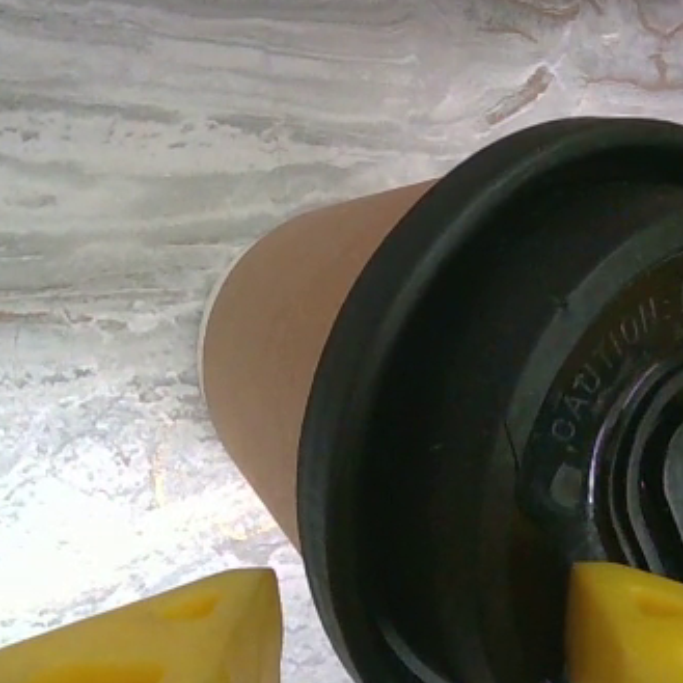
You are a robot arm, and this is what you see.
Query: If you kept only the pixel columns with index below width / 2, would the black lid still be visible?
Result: no
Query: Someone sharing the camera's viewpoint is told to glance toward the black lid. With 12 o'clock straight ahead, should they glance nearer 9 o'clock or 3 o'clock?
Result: 3 o'clock
